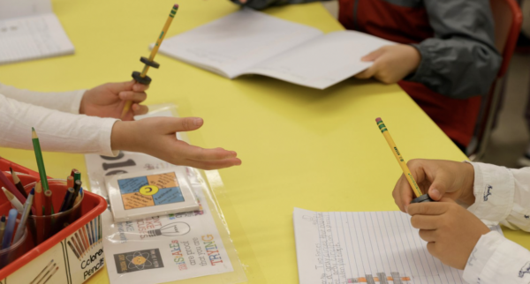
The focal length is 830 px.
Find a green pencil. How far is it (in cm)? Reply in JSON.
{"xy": [40, 160], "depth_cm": 91.0}
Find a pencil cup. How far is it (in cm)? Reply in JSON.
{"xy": [56, 217], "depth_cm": 91.3}
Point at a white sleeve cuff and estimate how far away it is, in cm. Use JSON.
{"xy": [492, 193], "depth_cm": 105.9}
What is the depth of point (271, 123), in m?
1.262
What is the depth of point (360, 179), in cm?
113.7
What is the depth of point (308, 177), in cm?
113.7
